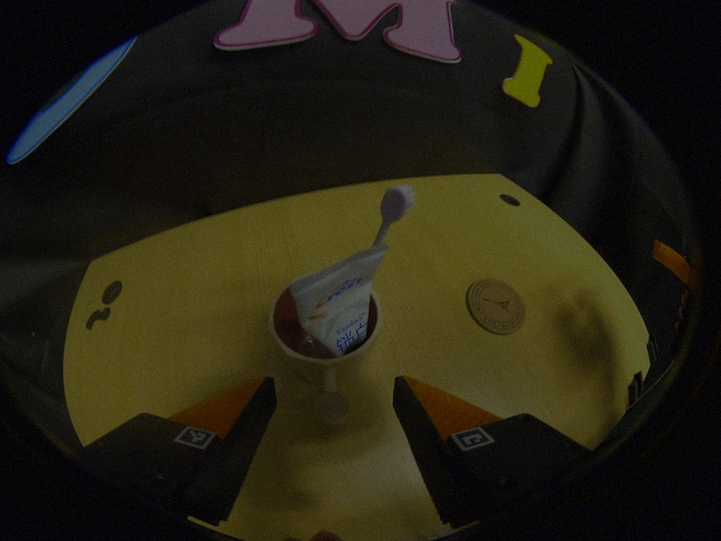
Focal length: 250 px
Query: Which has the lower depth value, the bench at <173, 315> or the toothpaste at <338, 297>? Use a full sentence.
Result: Between the bench at <173, 315> and the toothpaste at <338, 297>, the one closer to the camera is the toothpaste.
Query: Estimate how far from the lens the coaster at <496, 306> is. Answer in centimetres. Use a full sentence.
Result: Seen from the camera, the coaster at <496, 306> lies at a depth of 28.0 centimetres.
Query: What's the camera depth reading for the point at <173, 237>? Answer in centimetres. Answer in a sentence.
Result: The distance from the camera to the point at <173, 237> comes out to 32.5 centimetres.
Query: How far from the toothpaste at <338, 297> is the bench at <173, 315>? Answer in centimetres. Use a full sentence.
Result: The actual distance between the bench at <173, 315> and the toothpaste at <338, 297> is close to 25.3 centimetres.
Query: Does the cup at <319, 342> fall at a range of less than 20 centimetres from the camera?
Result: yes
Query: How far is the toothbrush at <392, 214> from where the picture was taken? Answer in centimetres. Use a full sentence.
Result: The camera is separated from the toothbrush at <392, 214> by 12.2 centimetres.
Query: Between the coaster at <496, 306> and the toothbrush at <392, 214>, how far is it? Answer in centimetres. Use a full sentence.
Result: The vector from the toothbrush at <392, 214> to the coaster at <496, 306> has a length of 24.2 centimetres.
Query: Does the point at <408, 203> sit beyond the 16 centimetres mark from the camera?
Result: no
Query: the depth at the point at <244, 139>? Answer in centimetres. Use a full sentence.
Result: The point at <244, 139> has a depth from the camera of 25.8 centimetres.
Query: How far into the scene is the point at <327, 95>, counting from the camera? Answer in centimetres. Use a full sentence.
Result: From where the picture was taken, the point at <327, 95> is about 24.7 centimetres away.
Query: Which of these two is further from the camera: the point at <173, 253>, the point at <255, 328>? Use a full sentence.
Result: When the point at <173, 253> and the point at <255, 328> are compared by camera distance, the farther is the point at <173, 253>.
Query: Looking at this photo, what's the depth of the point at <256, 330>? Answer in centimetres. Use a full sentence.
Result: The range from the camera to the point at <256, 330> is 23.4 centimetres.
